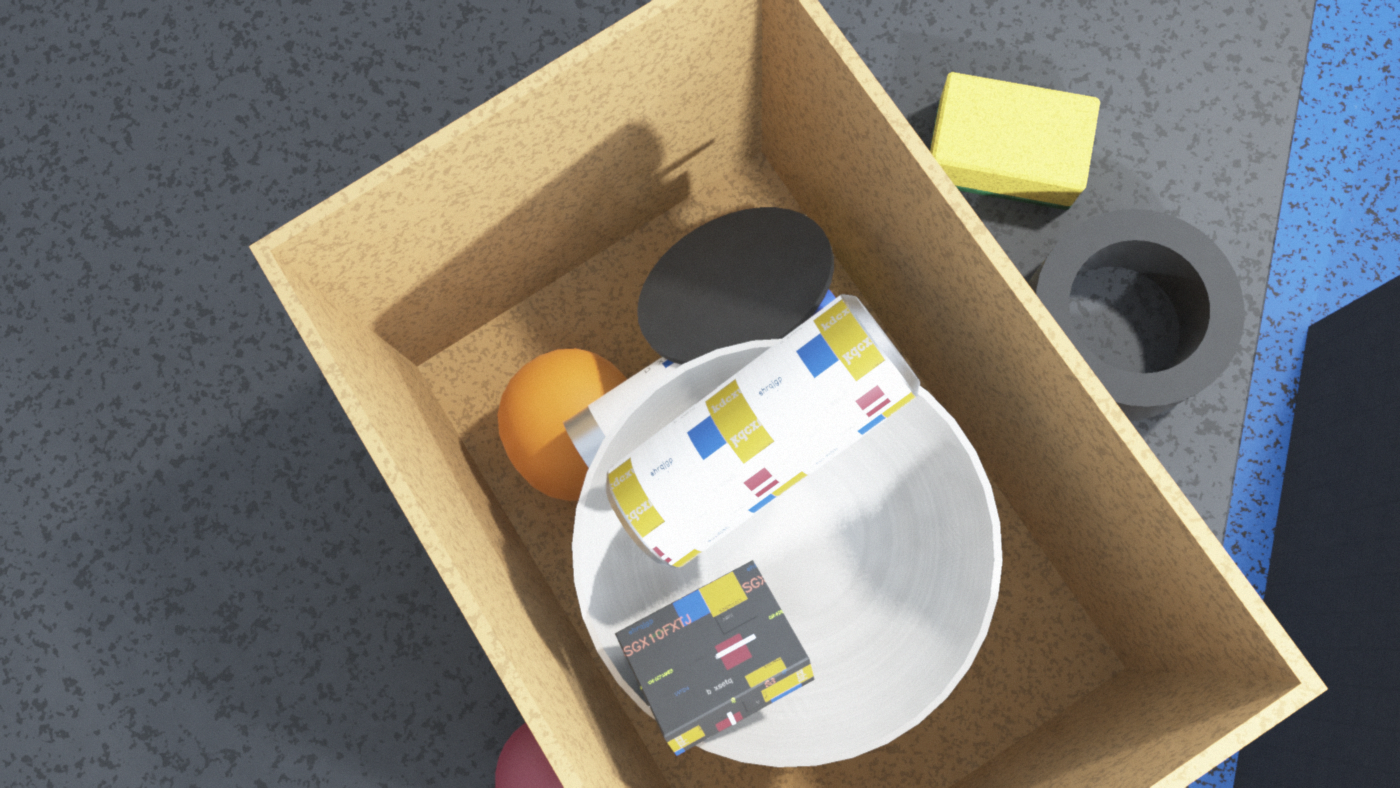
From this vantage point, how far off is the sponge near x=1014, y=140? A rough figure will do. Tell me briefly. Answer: Depth: 68 cm.
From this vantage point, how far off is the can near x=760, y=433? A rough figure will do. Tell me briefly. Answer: Depth: 48 cm.
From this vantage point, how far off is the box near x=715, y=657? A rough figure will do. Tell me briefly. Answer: Depth: 50 cm.
